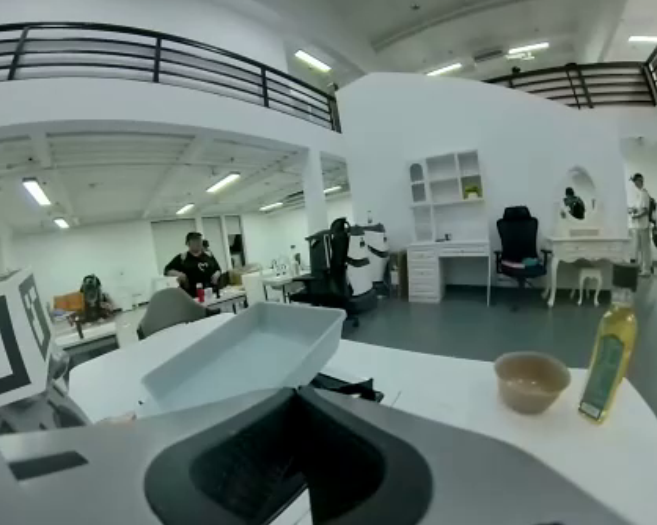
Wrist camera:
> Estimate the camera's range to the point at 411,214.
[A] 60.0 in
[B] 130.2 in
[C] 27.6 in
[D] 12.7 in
B
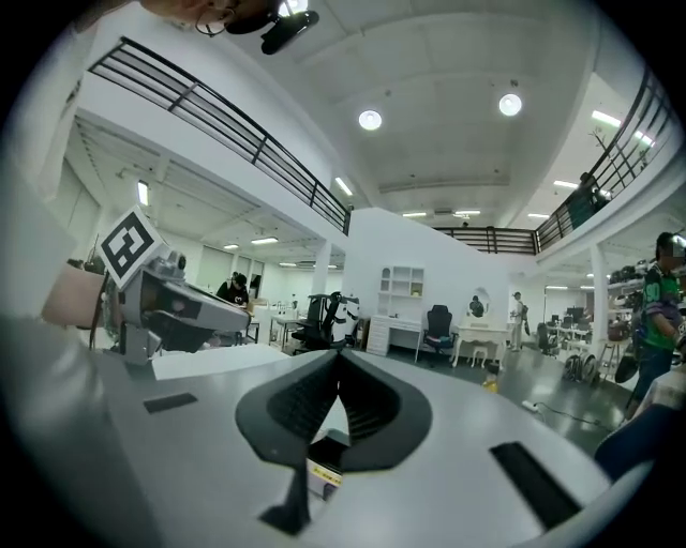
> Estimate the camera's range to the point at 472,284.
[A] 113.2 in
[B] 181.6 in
A
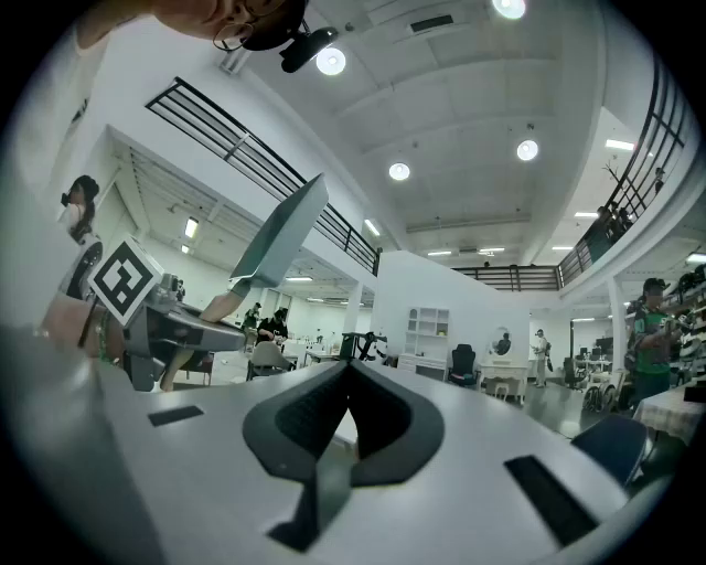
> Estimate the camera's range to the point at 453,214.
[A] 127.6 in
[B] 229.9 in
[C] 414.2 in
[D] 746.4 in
B
